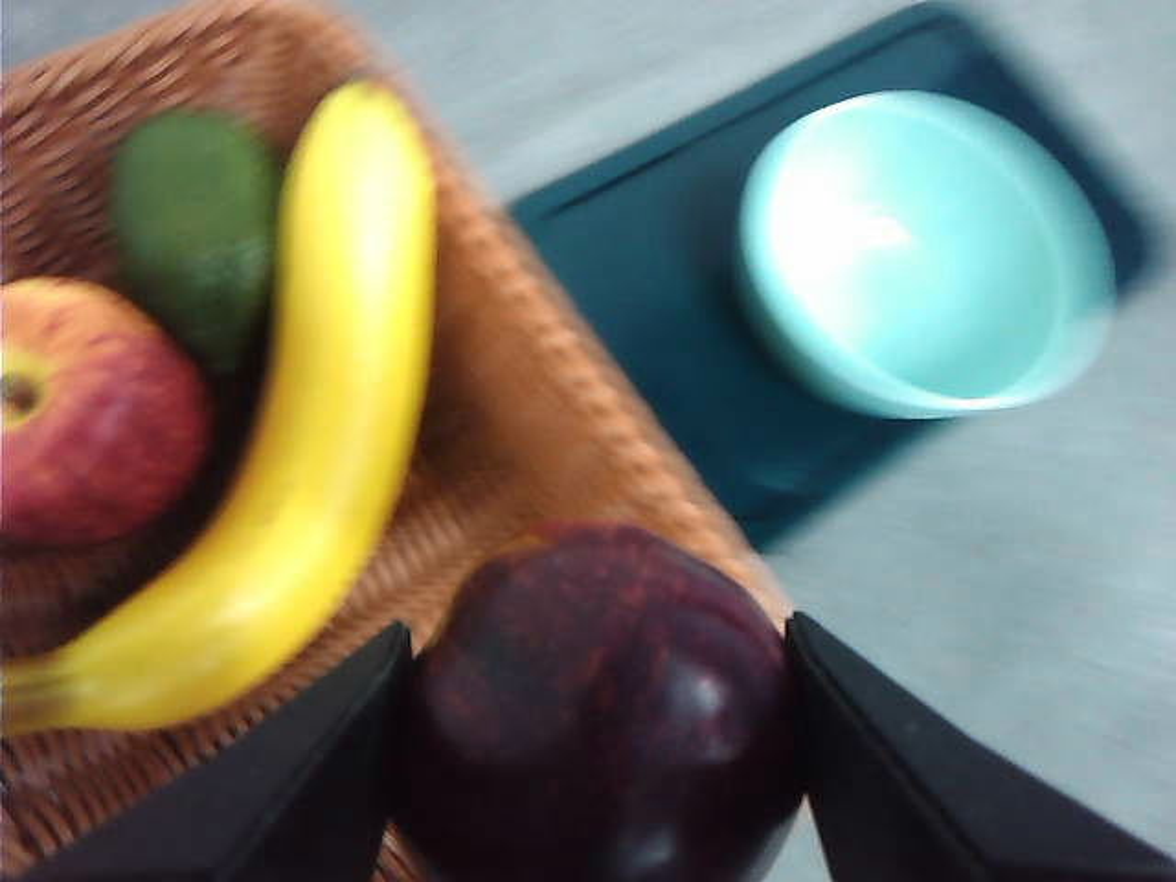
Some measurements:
| farther from viewpoint the tray at (653, 248) vs the basket at (535, 407) | The tray. |
| camera range to the green fruit at (193, 221) | 9.6 in. |
| the bowl at (928, 248) camera depth | 13.4 in. |
| length of the green fruit at (193, 221) | 2.9 in. |
